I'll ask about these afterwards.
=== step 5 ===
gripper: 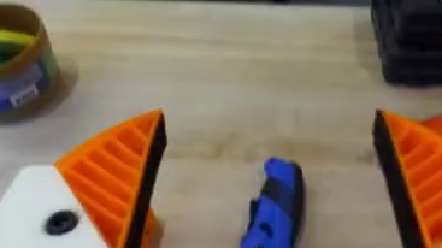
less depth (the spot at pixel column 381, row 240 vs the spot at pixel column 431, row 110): the spot at pixel column 381, row 240
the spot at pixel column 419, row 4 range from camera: 19.5 in
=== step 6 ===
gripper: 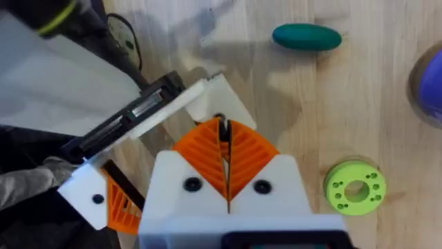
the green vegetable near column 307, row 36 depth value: 12.7 in
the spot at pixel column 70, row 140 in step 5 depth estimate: 22.5 in
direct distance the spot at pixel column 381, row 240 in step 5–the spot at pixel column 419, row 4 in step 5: 10.9 in
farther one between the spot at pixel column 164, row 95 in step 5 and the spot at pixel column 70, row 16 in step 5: the spot at pixel column 70, row 16 in step 5
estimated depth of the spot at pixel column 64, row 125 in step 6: 6.7 in
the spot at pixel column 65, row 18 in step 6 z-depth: 4.1 in
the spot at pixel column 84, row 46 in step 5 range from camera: 27.0 in
